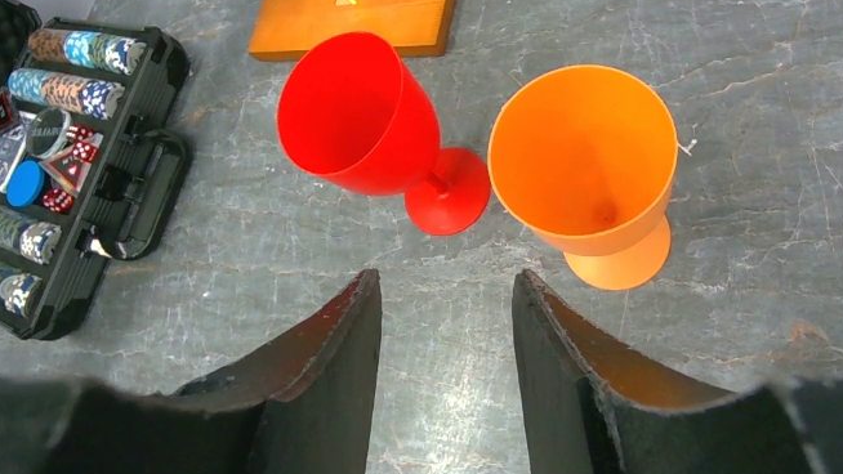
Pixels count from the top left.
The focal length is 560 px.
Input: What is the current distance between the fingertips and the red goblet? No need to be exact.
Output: 23 cm.
